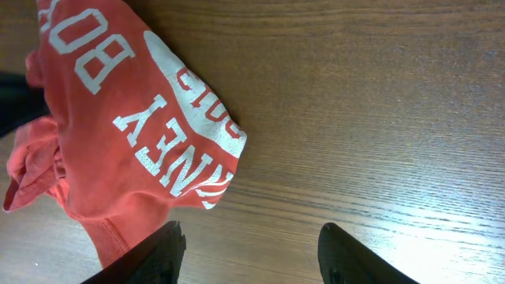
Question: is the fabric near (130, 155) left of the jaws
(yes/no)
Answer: Yes

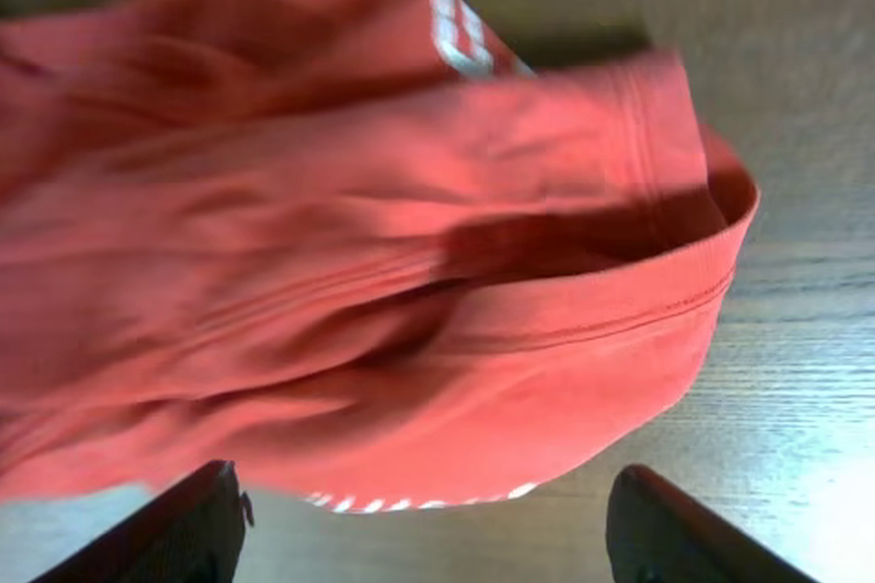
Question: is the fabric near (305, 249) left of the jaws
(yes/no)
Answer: Yes

